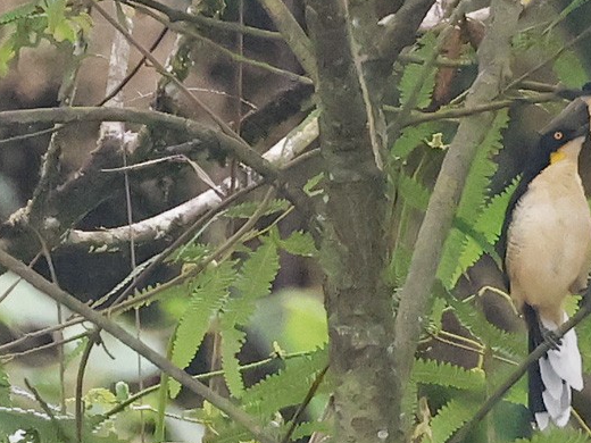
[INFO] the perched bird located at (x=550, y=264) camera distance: 1.6 m.
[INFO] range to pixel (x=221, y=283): 1.4 m.
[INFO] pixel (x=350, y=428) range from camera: 1.2 m.
